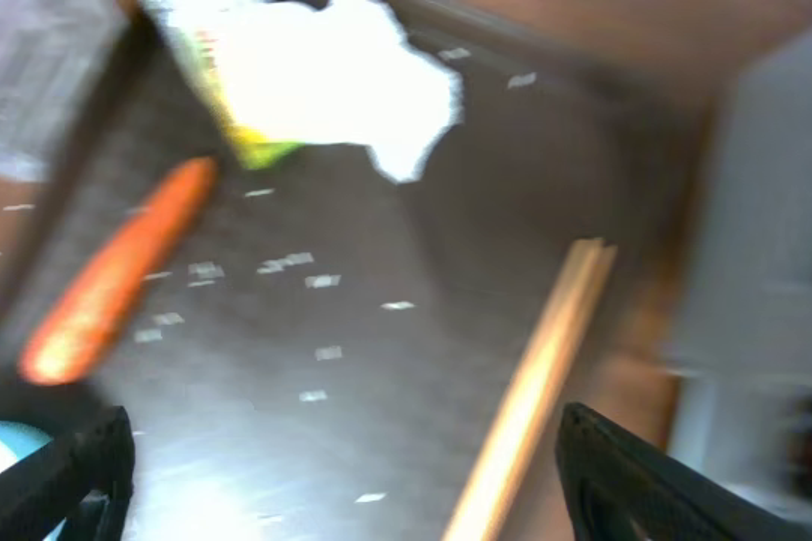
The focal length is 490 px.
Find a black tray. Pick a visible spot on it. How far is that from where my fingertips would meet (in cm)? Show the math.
Where the fingertips would meet: pixel (347, 447), depth: about 9.5 cm
Black tray: pixel (555, 167), depth: about 25.2 cm
Ahead = object depth - fingertip depth = 25.2 - 9.5 = 15.7 cm
Right of the fingertips: about 10.7 cm
Down from the fingertips: about -8.7 cm
Distance = sqrt(ahead^2 + right^2 + down^2) = sqrt(15.7^2 + 10.7^2 + (-8.7)^2) = 20.9 cm
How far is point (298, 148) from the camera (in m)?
0.264
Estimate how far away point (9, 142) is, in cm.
24.1
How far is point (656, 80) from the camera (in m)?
0.254
